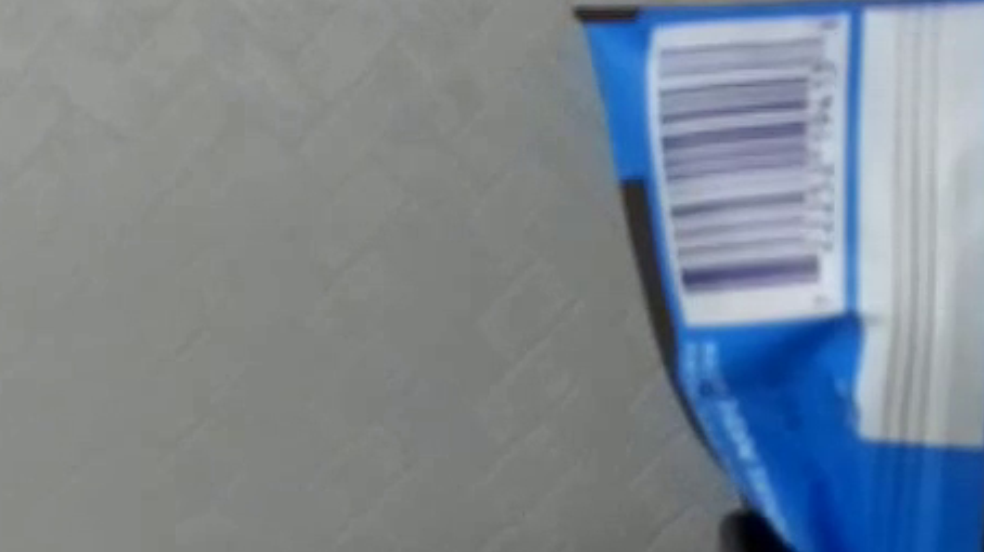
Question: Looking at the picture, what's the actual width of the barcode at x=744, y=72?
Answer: Just about 1.7 cm.

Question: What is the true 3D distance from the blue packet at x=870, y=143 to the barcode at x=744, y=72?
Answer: They're about 1.3 cm apart.

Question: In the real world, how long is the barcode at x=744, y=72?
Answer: 2.6 cm, roughly.

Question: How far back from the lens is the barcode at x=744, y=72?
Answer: It's 14.0 cm away.

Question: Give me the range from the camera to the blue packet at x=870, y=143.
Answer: Roughly 13.7 cm from the viewpoint.

